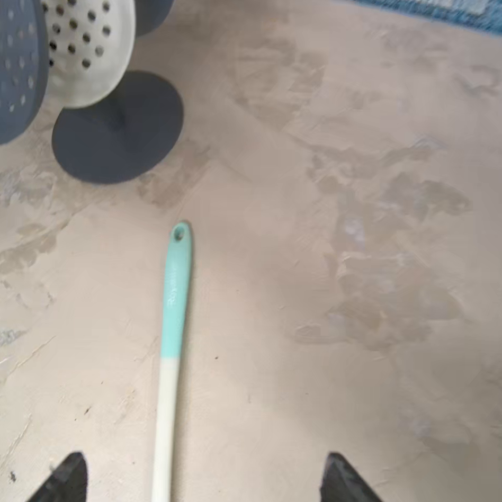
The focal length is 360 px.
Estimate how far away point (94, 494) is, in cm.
24.5
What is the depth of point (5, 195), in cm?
36.1
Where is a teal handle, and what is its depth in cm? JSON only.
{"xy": [180, 244], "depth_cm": 29.4}
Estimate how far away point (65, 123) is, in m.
0.380
